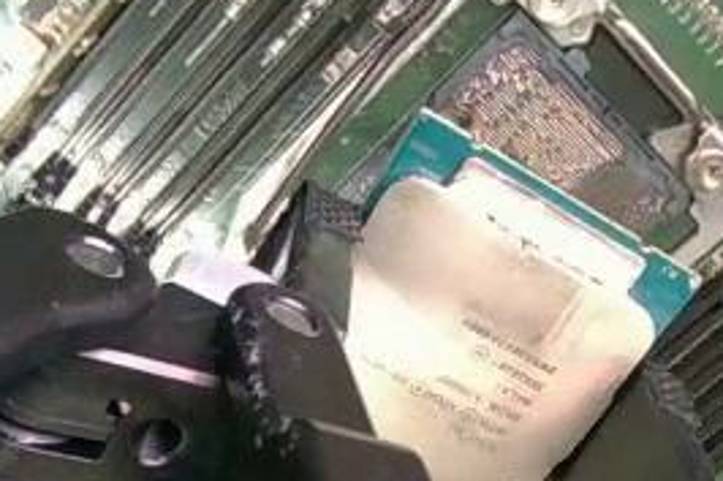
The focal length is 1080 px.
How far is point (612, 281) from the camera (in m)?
0.147
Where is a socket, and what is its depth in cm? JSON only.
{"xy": [569, 115], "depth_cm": 20.6}
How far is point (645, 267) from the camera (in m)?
0.147
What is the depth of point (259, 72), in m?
0.202
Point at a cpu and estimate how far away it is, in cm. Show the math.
Location: (506, 330)
Edge pixels: (357, 239), (602, 410)
Span in the image = sqrt((602 - 357)**2 + (410 - 239)**2) = 299 px
Actual span ~ 4.3 cm
Distance from the camera = focal length * actual span / span in the image = 1080 * 4.3 / 299 = 15.5 cm
